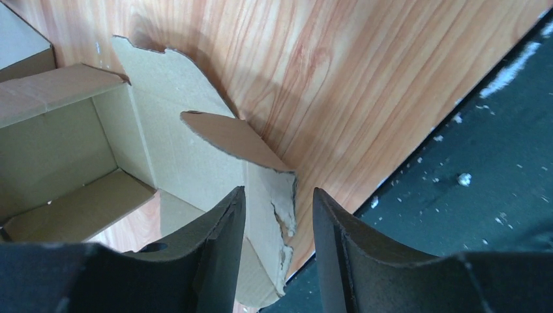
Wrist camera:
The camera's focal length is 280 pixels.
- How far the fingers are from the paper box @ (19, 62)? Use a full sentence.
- Distance from the claw tips to the paper box @ (19, 62) is estimated at 226 mm.
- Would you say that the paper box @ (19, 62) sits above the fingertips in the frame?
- Yes.
